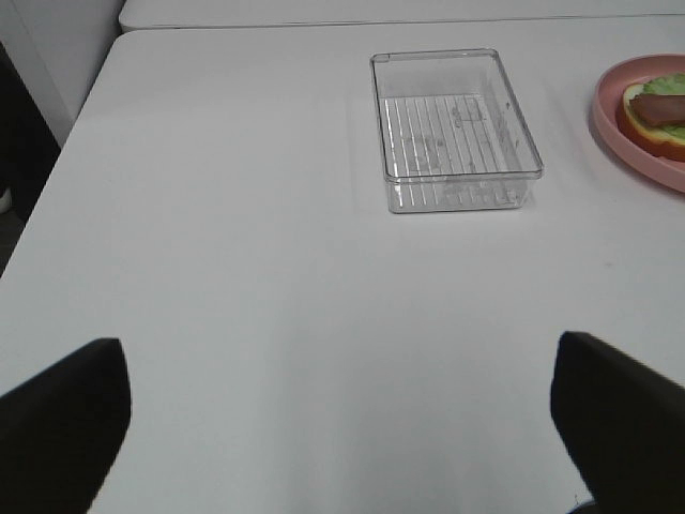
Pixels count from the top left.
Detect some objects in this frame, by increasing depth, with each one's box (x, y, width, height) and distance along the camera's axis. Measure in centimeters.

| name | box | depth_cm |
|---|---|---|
| sandwich | [616, 73, 69, 89] | 51.1 |
| clear plastic basket | [371, 49, 172, 164] | 54.7 |
| pink plate | [592, 54, 93, 138] | 56.5 |

